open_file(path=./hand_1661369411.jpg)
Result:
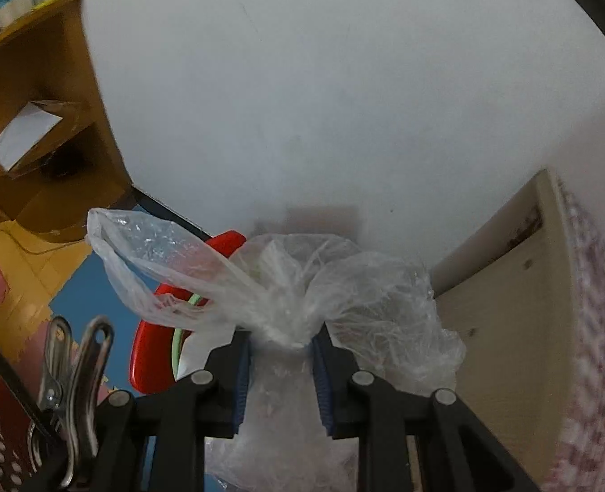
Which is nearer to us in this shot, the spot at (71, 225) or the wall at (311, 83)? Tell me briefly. Closer: the wall at (311, 83)
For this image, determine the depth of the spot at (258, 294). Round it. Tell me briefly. Roughly 5 in from the viewpoint.
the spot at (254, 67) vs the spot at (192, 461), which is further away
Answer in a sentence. The spot at (254, 67) is farther.
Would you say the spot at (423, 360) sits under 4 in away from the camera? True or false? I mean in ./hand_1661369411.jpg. False
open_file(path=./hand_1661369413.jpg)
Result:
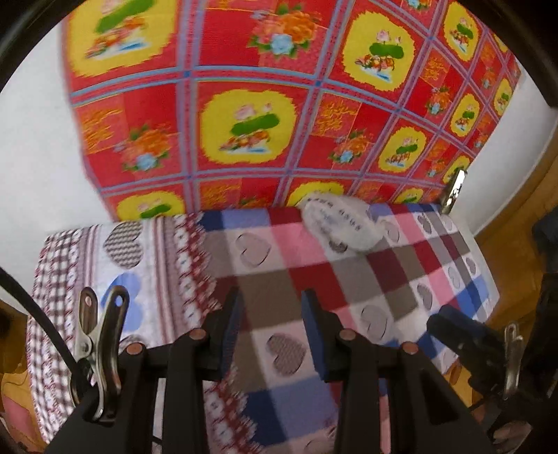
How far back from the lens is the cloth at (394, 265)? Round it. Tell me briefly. Looks like 14 in.
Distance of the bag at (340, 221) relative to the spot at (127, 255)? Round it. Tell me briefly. Looks like 13 in.
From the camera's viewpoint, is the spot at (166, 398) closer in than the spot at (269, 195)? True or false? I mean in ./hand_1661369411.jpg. True
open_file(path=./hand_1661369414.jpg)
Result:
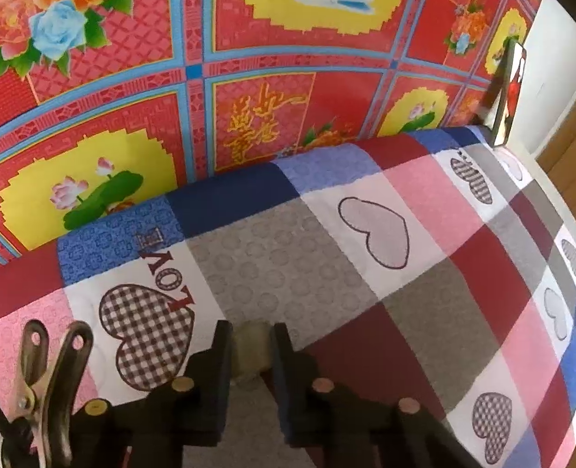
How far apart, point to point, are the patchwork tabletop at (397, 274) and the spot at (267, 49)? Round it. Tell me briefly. ~6 in
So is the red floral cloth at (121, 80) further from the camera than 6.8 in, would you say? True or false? False
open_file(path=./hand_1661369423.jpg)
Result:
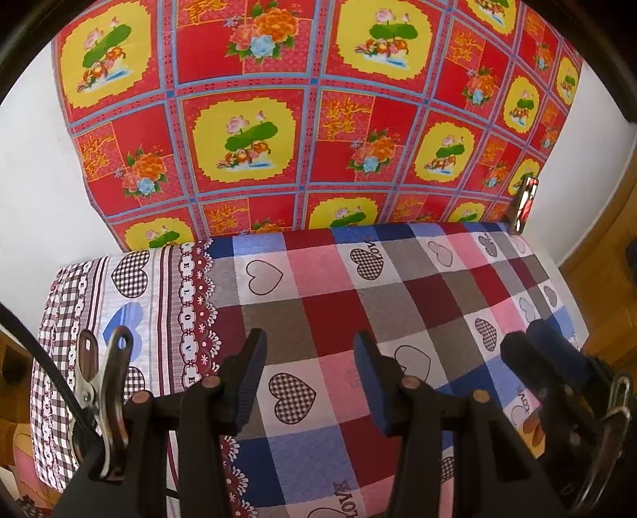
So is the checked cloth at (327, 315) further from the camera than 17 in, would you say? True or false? False
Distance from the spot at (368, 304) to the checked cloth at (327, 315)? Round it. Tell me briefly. 2 in or so.
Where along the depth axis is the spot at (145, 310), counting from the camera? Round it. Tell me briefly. About 11 in.
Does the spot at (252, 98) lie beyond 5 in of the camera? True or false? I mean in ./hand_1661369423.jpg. True
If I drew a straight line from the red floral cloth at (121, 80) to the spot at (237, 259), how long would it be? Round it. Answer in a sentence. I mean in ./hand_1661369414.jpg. My estimate is 4 in.
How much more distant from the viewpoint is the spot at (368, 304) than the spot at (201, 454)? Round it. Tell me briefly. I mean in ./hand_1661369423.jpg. by 10 in
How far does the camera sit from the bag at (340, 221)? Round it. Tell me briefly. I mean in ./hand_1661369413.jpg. About 13 in.
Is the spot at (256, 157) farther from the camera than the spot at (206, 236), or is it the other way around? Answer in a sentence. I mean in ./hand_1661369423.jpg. The spot at (206, 236) lies farther out.
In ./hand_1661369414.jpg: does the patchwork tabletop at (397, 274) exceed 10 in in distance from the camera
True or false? False
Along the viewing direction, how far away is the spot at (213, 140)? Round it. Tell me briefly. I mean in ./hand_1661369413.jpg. 9 in, roughly.
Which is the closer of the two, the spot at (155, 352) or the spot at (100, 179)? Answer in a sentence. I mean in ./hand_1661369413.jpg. The spot at (155, 352) sits closer.
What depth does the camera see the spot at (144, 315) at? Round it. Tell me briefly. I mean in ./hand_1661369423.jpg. Maybe 10 in.
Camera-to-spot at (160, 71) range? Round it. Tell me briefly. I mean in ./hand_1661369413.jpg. Depth: 6 in.
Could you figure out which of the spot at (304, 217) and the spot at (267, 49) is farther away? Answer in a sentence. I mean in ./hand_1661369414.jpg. It would be the spot at (304, 217).
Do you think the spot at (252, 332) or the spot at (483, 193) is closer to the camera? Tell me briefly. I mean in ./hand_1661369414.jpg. The spot at (252, 332), I think.
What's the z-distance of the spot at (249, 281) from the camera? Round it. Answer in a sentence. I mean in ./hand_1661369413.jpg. It's 11 in away.
